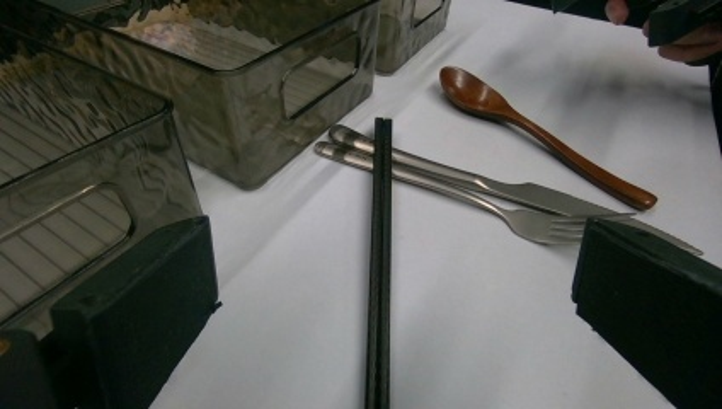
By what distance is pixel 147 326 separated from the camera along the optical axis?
0.207ft

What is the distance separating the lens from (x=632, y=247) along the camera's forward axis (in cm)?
7.2

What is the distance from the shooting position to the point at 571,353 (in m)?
0.168

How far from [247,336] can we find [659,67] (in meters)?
0.464

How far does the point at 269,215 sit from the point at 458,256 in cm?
10.9

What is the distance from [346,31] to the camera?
0.235 meters

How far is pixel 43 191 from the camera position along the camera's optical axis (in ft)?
0.397

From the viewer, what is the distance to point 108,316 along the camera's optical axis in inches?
2.16

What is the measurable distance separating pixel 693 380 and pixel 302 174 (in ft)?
0.677

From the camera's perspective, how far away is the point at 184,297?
74 mm

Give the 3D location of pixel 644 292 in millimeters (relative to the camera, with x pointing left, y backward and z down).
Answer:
(-53, -69, 17)

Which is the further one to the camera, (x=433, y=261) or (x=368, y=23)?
(x=368, y=23)

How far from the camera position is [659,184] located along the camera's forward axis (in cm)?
25.3

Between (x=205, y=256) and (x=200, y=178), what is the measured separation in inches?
6.54

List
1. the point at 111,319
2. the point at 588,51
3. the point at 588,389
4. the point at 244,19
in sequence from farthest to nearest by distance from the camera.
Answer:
the point at 588,51 → the point at 244,19 → the point at 588,389 → the point at 111,319

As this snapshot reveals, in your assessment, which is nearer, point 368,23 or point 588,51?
point 368,23

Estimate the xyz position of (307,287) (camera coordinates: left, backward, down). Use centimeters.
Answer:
(2.7, -18.3, 4.1)

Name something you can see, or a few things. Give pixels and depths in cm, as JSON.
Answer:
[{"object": "metal fork", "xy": [520, 224], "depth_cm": 21.7}]
